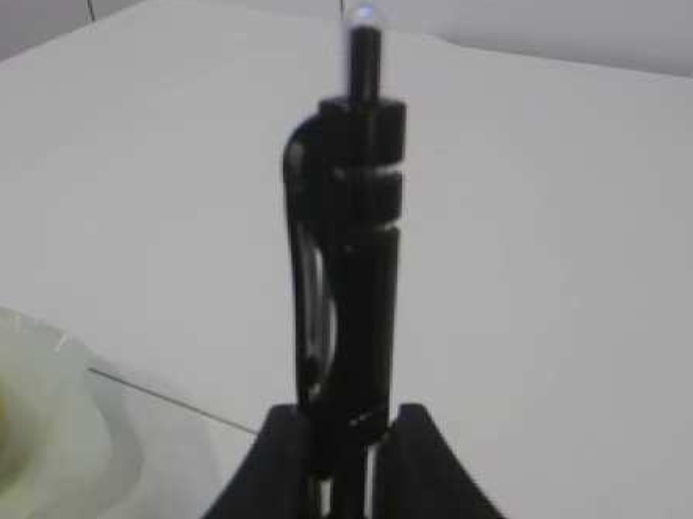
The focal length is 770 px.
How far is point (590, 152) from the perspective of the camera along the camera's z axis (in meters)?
0.62

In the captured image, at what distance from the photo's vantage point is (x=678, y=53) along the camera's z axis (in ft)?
2.40

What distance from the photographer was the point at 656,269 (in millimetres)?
490

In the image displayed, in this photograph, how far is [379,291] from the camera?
0.338 ft

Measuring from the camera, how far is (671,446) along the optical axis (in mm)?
374

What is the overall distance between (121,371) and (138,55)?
20.74 inches

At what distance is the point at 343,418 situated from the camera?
10.7cm

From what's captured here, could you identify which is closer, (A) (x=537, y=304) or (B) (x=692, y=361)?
(B) (x=692, y=361)

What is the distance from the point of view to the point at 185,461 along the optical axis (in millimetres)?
381

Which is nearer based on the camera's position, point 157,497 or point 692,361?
point 157,497

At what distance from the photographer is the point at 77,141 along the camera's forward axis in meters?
0.69

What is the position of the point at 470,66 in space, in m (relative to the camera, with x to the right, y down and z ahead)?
(0.127, -0.199, 0.791)

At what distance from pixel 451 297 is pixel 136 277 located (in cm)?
20.8

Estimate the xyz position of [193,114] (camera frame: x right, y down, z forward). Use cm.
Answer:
(-14.4, -13.6, 72.4)

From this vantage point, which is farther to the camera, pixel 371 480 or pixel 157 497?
pixel 157 497

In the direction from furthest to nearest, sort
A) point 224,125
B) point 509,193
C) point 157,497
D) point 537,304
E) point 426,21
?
point 426,21 > point 224,125 > point 509,193 > point 537,304 > point 157,497

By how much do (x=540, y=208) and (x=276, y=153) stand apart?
0.23 meters

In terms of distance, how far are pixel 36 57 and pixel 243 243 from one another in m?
0.49

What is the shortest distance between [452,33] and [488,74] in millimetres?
91

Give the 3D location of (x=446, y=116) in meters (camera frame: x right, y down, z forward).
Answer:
(0.091, -0.129, 0.695)

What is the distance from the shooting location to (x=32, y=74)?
2.725 feet

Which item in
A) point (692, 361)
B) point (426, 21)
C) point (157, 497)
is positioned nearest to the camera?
point (157, 497)

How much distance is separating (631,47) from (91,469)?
64.5 centimetres
